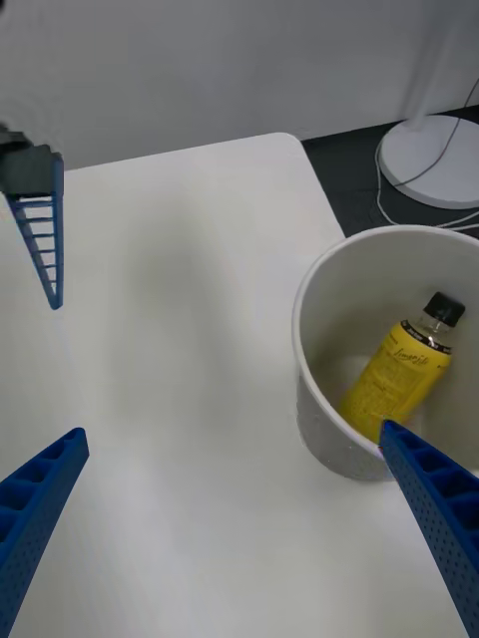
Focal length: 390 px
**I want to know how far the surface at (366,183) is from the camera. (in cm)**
170.8 cm.

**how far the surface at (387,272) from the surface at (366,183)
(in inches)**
59.0 in.

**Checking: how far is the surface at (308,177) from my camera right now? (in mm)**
695 mm.

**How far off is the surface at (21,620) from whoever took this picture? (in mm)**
397 mm.

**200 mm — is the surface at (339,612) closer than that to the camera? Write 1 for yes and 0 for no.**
0

